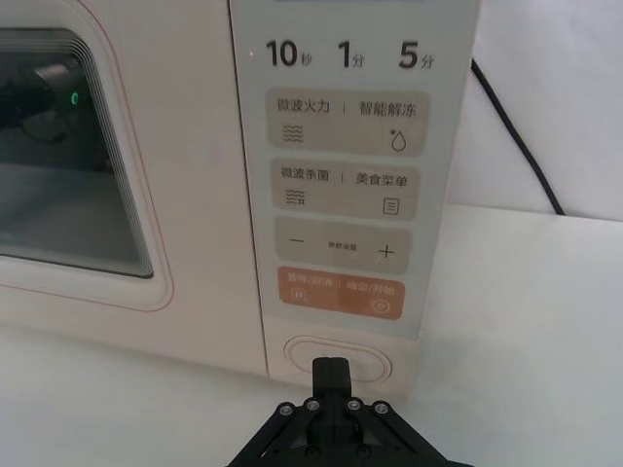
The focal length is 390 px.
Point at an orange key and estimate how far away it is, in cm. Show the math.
Position in the image: (340, 291)
Edge pixels: (278, 284), (403, 301)
Span in pixels = √((403 − 278)² + (301 − 284)²) = 126 px
Real span ≈ 5.8 cm
Depth = focal length × real span ÷ span in pixels = 390 × 5.8 ÷ 126 = 18.0 cm
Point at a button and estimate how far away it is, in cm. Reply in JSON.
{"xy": [366, 365], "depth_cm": 19.8}
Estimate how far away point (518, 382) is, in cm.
24.2
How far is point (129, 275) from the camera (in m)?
0.215
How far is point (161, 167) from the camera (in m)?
0.167
